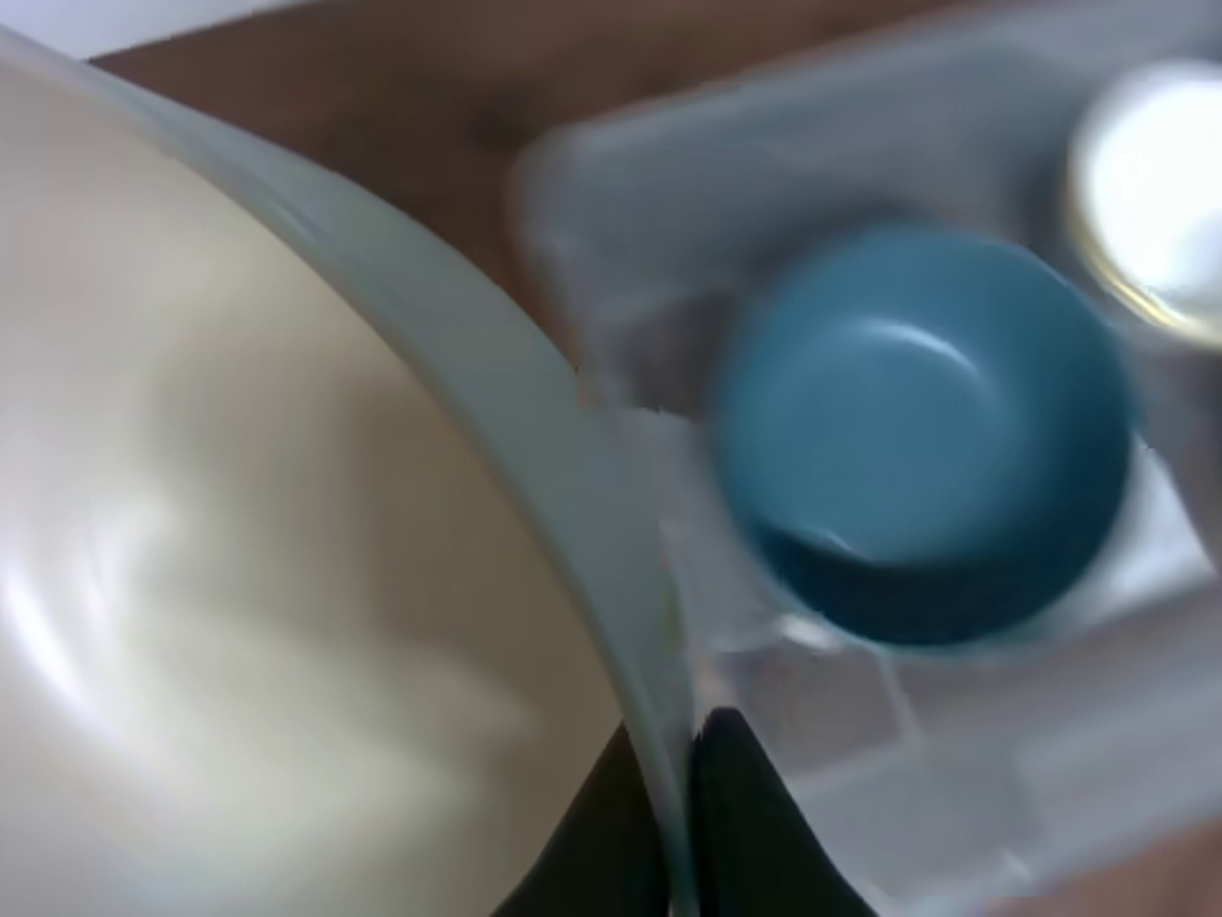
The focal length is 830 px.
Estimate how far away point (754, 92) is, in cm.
43.5
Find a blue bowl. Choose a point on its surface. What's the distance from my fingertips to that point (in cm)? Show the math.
Where the fingertips would meet: pixel (657, 753), depth ≈ 9.5 cm
Blue bowl: pixel (922, 424), depth ≈ 38.9 cm
Ahead = object depth − fingertip depth = 38.9 − 9.5 = 29.4 cm
Right of the fingertips ≈ 12.1 cm
Down from the fingertips ≈ -5.1 cm
Distance = √(ahead² + right² + down²) = √(29.4² + 12.1² + (-5.1)²) = 32.2 cm
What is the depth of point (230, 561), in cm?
14.2
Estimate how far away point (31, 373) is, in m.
0.131
